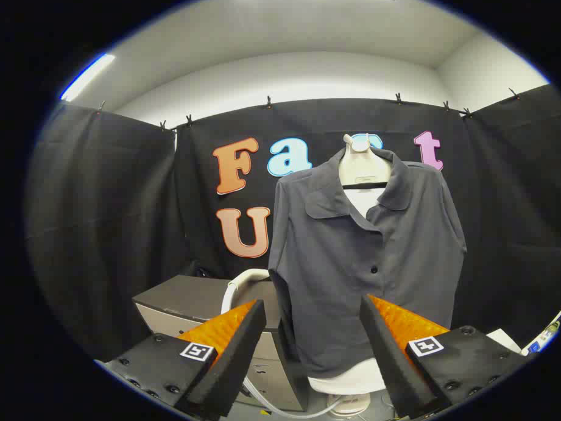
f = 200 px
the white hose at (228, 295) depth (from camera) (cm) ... 52
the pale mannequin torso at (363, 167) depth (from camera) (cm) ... 42
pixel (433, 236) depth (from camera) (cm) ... 35
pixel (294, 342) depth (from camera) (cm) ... 42
